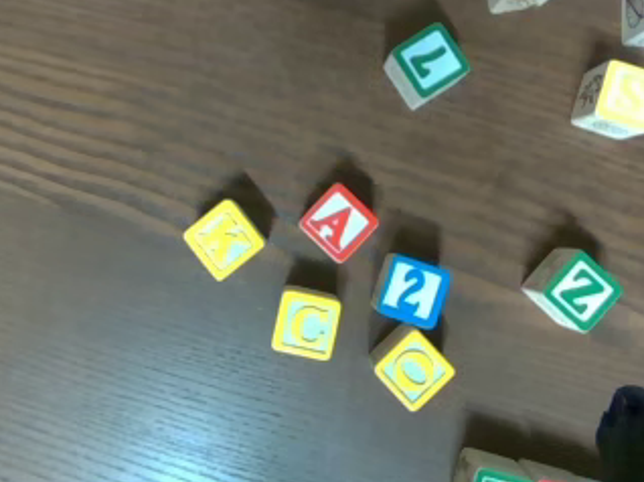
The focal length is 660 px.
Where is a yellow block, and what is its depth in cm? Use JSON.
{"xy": [308, 314], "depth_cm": 32.4}
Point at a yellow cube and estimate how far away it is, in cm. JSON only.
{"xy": [223, 239], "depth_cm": 32.6}
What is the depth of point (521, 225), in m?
0.354
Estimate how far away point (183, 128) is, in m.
0.361
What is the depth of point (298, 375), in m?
0.352
